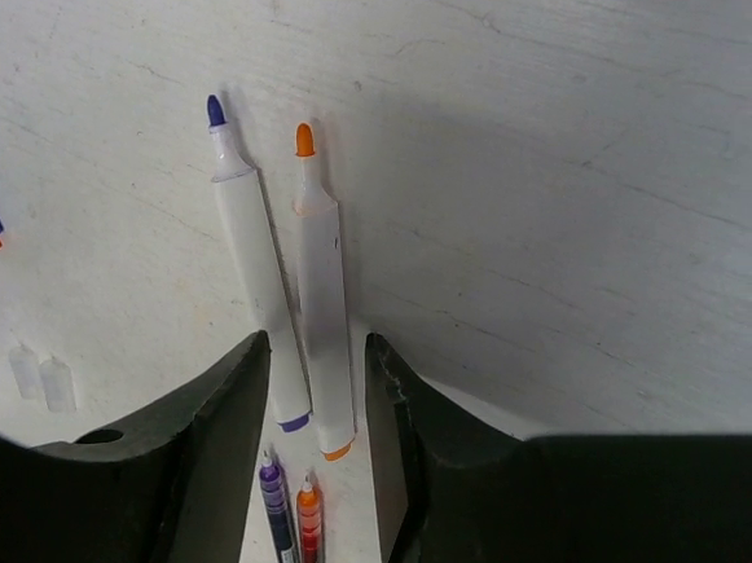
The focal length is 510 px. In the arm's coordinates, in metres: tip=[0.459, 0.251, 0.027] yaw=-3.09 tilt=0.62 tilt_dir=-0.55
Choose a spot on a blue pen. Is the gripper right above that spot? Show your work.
Blue pen: pixel (269, 475)
Where the gripper would land: (317, 344)
Offset right in the picture ≈ -0.028 m
Offset up in the picture ≈ -0.086 m
Picture right, in the arm's axes = (cos(yaw), sin(yaw)) = (cos(-3.09), sin(-3.09)) = (-0.999, -0.052)
Picture up, in the arm's axes = (-sin(yaw), cos(yaw)) = (0.052, -0.999)
Move = offset right * picture right + offset up * picture up = -0.028 * (-0.999, -0.052) + (-0.086) * (0.052, -0.999) = (0.024, 0.087) m
Target = tip + move = (0.459, 0.251) + (0.024, 0.087) = (0.483, 0.338) m
Length of the move = sqrt(0.024^2 + 0.087^2) = 0.090 m
Lined up (within 0.02 m)? 0.090 >= 0.02, so no
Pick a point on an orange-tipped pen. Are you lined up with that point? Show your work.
Orange-tipped pen: pixel (304, 132)
Where the gripper would land: (317, 344)
Offset right in the picture ≈ -0.003 m
Offset up in the picture ≈ 0.060 m
Picture right, in the arm's axes = (cos(yaw), sin(yaw)) = (cos(-3.09), sin(-3.09)) = (-0.999, -0.052)
Picture up, in the arm's axes = (-sin(yaw), cos(yaw)) = (0.052, -0.999)
Move = offset right * picture right + offset up * picture up = -0.003 * (-0.999, -0.052) + 0.060 * (0.052, -0.999) = (0.006, -0.060) m
Target = tip + move = (0.459, 0.251) + (0.006, -0.060) = (0.465, 0.191) m
Length of the move = sqrt(0.006^2 + (-0.060)^2) = 0.060 m
Lined up (within 0.02 m)? 0.060 >= 0.02, so no
